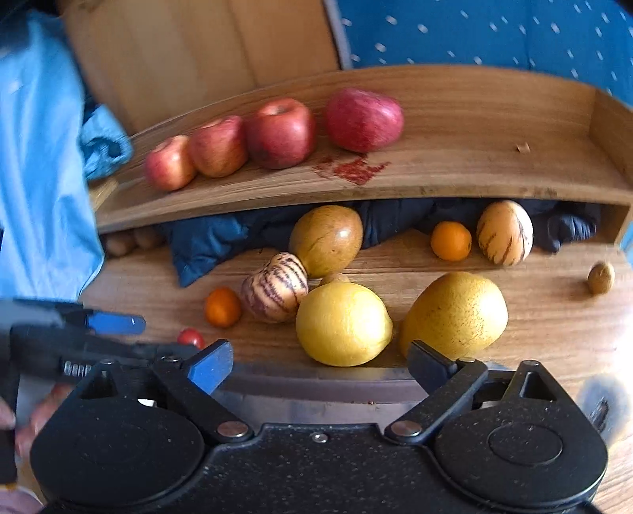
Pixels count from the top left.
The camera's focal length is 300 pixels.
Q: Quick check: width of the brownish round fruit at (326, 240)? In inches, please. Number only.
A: 2.4
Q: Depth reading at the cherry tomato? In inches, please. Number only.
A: 8.8
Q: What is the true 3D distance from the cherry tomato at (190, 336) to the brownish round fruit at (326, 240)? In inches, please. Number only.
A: 5.4
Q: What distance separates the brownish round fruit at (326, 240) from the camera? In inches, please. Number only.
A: 8.9
